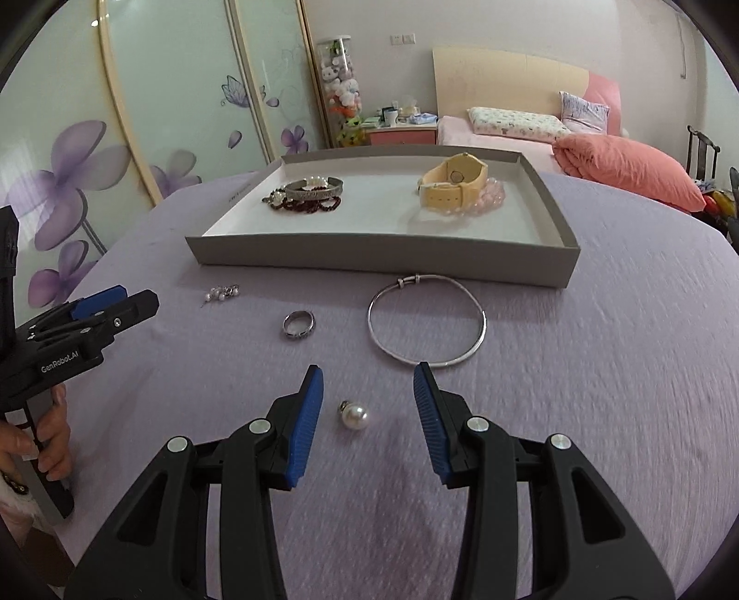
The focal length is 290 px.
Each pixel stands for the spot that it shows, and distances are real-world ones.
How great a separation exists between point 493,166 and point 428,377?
0.296m

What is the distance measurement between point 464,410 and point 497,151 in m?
0.318

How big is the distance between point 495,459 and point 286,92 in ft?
6.449

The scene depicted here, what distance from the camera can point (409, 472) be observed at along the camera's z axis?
4.32 inches

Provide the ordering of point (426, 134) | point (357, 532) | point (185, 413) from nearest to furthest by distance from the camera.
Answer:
point (357, 532), point (185, 413), point (426, 134)

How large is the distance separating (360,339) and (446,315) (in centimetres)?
5.4

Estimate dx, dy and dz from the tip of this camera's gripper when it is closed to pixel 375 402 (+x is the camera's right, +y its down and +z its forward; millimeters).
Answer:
(2, 15, 8)

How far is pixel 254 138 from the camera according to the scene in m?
1.250

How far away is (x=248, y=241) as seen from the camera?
0.207 m

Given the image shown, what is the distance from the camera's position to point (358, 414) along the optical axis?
0.124 metres

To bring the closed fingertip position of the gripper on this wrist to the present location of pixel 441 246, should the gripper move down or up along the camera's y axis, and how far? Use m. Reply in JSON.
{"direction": "up", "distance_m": 0.069}

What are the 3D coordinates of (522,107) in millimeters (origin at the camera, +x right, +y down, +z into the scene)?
(1079, -1353, 1449)

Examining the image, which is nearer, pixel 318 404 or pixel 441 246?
pixel 318 404

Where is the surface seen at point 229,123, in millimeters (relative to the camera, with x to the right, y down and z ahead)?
(-663, -839, 1049)

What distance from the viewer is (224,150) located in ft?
3.494

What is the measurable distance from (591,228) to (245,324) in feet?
1.055

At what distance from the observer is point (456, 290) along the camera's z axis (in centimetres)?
18.2

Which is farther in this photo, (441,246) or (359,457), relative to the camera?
(441,246)

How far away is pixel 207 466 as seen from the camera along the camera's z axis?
62 millimetres

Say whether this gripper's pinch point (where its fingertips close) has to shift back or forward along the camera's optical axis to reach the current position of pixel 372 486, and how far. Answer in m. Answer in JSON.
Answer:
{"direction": "back", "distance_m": 0.022}

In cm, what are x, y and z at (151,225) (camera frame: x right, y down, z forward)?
(-38.8, -13.3, 38.8)

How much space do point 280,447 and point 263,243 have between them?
0.550ft

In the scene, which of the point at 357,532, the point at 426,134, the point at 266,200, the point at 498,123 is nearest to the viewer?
the point at 357,532

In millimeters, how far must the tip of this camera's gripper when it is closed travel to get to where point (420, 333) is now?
48

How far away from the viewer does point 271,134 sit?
1347 mm

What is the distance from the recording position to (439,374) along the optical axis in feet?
0.469

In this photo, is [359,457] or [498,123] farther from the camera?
[498,123]
